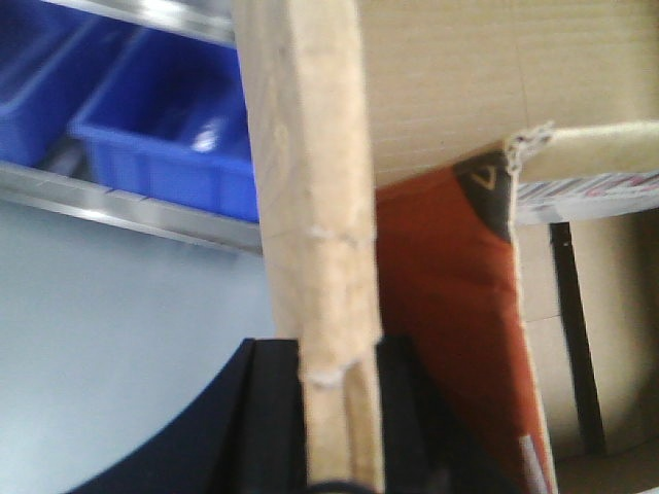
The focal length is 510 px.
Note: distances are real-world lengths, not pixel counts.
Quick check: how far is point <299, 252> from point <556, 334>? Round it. 25cm
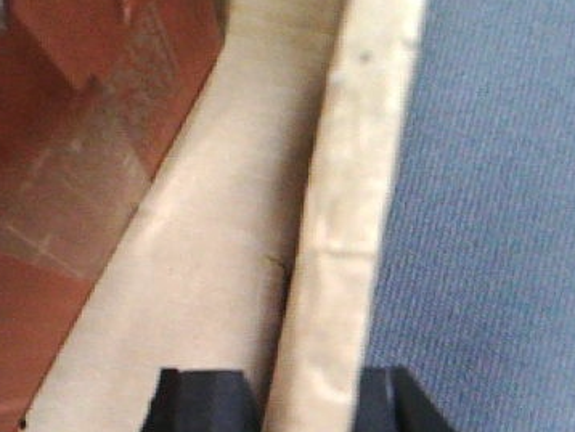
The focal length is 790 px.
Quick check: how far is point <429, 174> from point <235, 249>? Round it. 8cm
